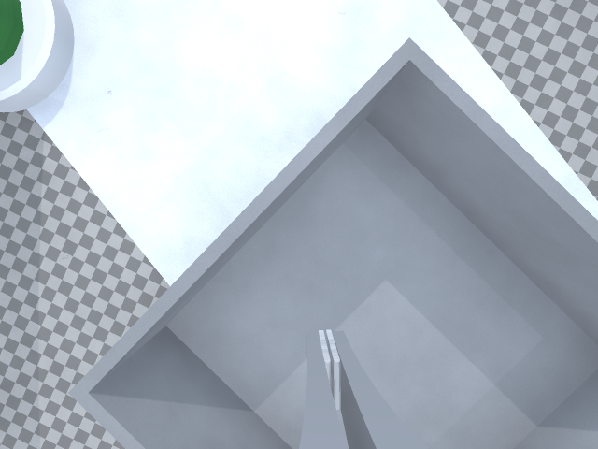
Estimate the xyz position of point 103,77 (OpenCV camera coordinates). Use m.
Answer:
(-0.122, -0.091, 0.208)

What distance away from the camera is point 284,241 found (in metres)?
0.209

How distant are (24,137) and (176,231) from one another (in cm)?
11.3

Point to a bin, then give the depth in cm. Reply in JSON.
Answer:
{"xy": [412, 291], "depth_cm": 21.0}

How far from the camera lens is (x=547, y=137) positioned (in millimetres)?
212

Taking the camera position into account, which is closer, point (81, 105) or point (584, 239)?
point (584, 239)

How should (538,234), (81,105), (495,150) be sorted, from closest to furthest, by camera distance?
(495,150) < (538,234) < (81,105)

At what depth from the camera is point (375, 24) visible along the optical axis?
0.208 meters

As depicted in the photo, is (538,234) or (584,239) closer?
(584,239)

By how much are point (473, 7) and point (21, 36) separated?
0.262 meters

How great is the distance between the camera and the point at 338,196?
8.20 inches

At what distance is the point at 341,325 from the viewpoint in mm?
211

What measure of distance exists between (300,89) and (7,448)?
298 millimetres

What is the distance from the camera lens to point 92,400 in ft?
0.427

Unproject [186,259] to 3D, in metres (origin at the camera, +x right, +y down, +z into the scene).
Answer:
(-0.071, 0.022, 0.212)

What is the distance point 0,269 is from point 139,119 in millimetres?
132

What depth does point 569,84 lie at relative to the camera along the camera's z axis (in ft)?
0.692

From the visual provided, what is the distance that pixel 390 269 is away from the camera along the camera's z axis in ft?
0.689
